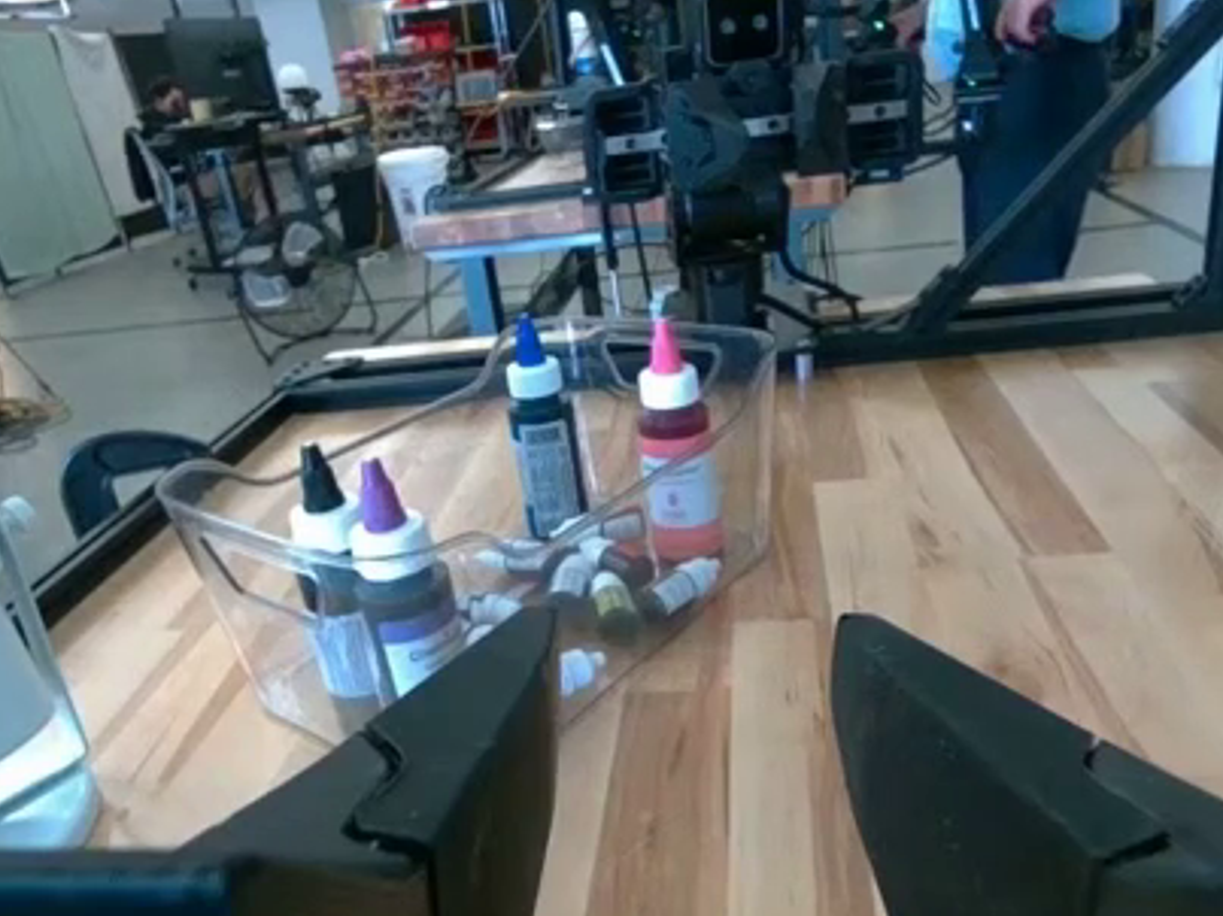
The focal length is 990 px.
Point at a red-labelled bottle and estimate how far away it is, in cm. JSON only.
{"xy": [684, 495], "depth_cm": 44.9}
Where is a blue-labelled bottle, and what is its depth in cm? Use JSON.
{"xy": [535, 380], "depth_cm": 50.3}
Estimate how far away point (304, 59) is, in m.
3.88
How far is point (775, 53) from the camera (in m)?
0.56
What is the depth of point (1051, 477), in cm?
52.6
